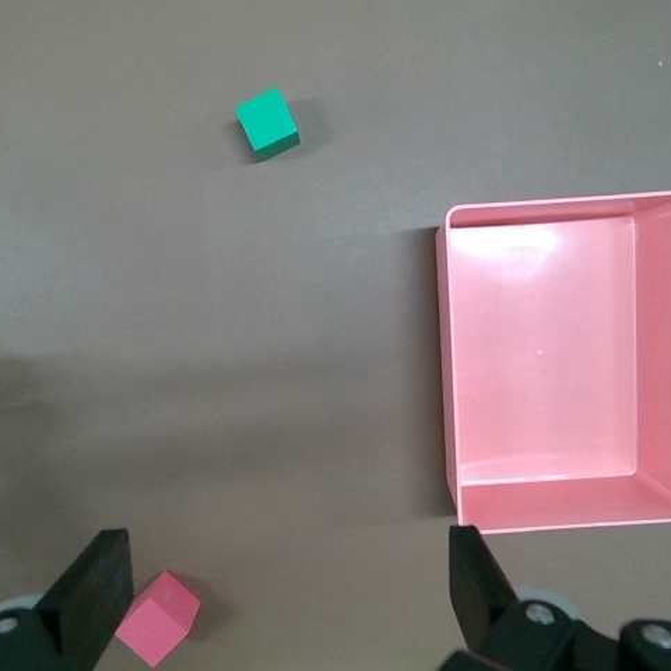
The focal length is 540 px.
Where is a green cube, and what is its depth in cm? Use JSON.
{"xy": [264, 118], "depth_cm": 54.8}
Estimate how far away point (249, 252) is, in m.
0.610
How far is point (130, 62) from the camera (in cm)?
58.9
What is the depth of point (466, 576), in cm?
12.9
